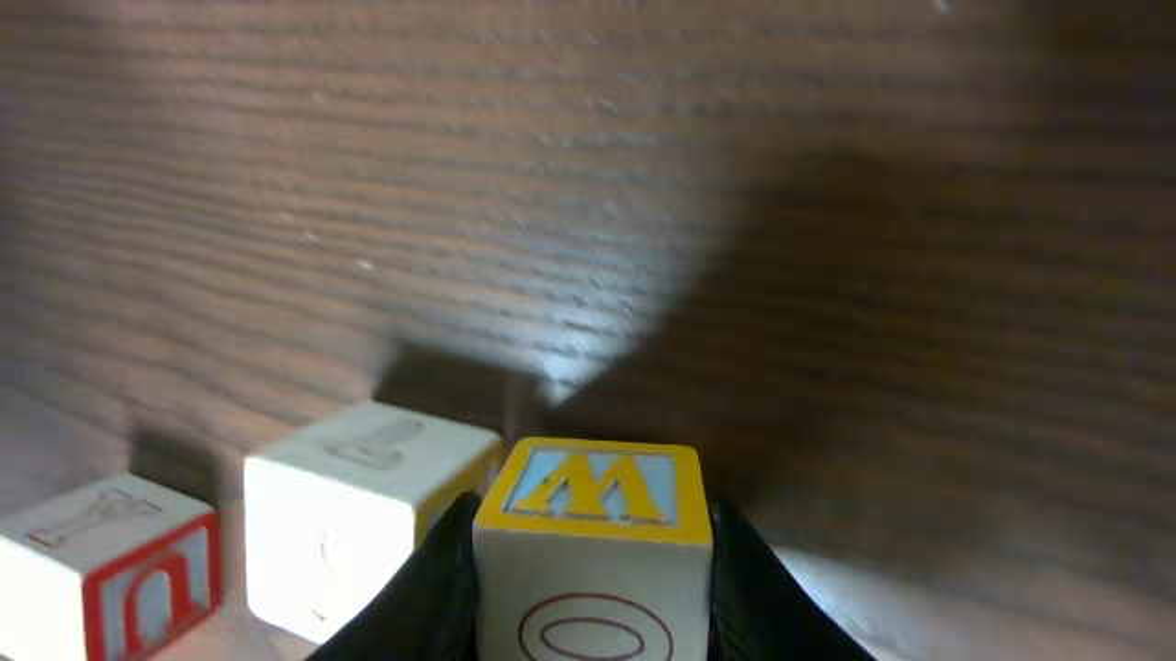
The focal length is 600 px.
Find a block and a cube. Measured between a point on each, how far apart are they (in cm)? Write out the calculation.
Block: pixel (590, 522), depth ≈ 7.7 cm
Cube: pixel (353, 485), depth ≈ 8.6 cm
Difference in the image plane ≈ 3.4 cm
Depth difference = 8.6 - 7.7 = 0.9 cm
Distance = sqrt(difference in the image plane^2 + depth difference^2) = sqrt(3.4^2 + 0.9^2) = 3.5 cm
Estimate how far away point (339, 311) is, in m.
0.116
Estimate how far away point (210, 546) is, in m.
0.138
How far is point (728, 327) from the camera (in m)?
0.092
